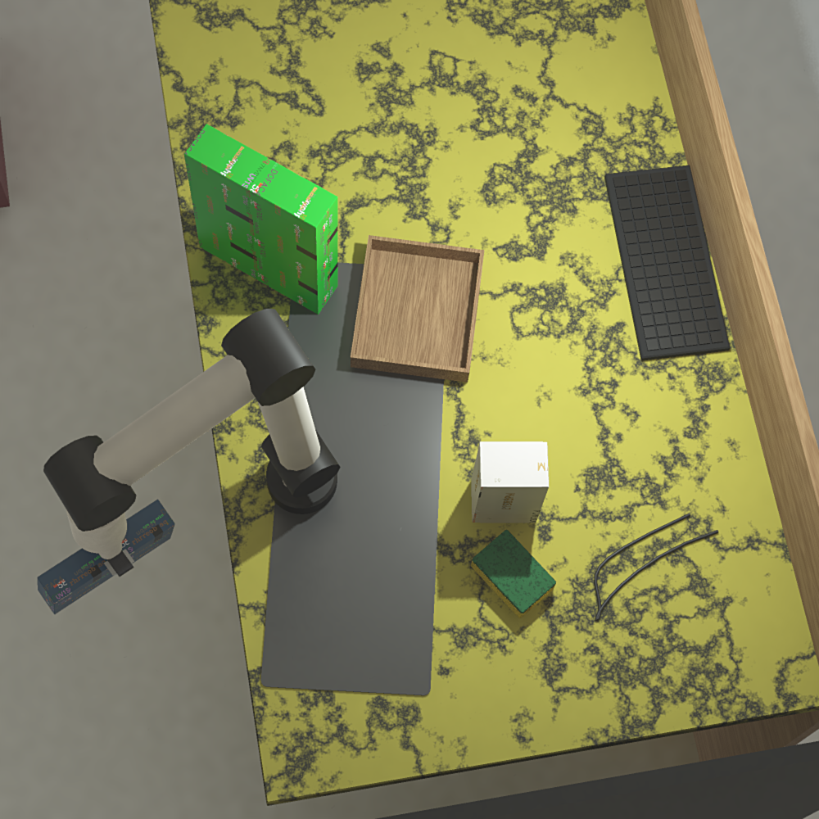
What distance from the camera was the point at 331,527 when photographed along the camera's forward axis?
2405mm

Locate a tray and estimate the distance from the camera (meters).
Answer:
[417, 309], 2.523 meters

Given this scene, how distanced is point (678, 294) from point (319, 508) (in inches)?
24.21

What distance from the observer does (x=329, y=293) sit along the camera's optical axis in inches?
98.89

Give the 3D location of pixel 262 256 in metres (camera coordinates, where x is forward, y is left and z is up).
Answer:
(2.443, 0.207, 0.215)

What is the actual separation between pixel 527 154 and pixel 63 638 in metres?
1.267

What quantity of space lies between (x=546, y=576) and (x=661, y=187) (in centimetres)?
63.5

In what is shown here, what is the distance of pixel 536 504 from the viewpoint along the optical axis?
2343mm

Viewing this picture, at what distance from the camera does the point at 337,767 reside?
90.24 inches

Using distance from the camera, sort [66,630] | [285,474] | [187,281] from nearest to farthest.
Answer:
[285,474] → [66,630] → [187,281]

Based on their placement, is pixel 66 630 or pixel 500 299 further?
pixel 66 630

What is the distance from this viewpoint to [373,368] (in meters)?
2.483

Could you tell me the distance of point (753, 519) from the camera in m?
2.435

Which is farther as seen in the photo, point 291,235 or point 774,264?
point 774,264

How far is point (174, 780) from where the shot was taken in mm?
3093

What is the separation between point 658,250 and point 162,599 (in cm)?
120.0

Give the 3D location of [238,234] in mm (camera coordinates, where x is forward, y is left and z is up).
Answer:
(2422, 238, 244)

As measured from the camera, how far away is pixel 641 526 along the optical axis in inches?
95.50
